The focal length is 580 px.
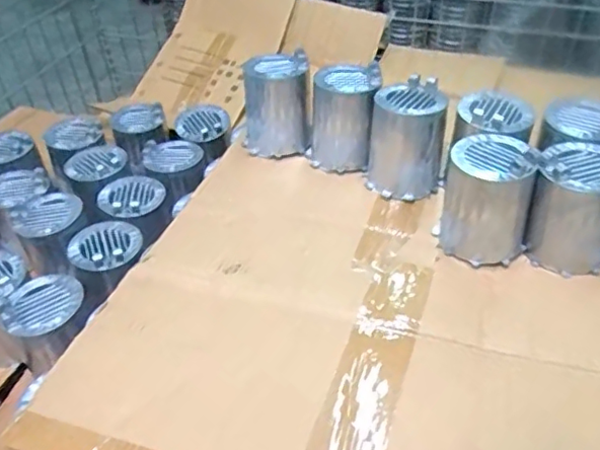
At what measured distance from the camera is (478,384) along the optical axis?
0.521 m

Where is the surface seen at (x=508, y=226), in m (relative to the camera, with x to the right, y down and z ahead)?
(0.218, 0.002, 0.608)

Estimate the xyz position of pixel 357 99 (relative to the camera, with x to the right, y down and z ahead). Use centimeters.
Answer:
(7.0, -15.3, 71.3)

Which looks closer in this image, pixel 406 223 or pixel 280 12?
pixel 406 223

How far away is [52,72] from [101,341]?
0.908 meters

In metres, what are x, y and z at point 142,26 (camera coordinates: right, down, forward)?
(-0.377, -0.475, 1.405)

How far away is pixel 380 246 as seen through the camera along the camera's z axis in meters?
0.654

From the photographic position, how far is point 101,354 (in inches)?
21.28

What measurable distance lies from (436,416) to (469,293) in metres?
0.152

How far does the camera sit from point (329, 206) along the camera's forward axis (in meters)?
0.715

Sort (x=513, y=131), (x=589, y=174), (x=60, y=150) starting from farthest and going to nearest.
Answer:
(x=60, y=150) > (x=513, y=131) > (x=589, y=174)

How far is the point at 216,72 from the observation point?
3.747 ft

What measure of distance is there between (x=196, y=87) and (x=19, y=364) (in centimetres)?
61.9

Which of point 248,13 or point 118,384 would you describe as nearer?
point 118,384

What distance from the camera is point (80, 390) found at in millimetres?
517

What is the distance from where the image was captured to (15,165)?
33.82 inches

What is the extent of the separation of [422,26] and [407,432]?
1238 millimetres

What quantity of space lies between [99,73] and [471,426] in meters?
1.210

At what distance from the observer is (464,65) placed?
1.088 meters

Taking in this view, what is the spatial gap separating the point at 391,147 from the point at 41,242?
45.0 cm

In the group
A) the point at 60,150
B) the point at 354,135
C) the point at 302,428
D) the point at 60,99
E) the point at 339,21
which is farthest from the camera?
the point at 60,99

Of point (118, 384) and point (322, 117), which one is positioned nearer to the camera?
point (118, 384)

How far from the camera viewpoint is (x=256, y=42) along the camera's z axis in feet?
3.775
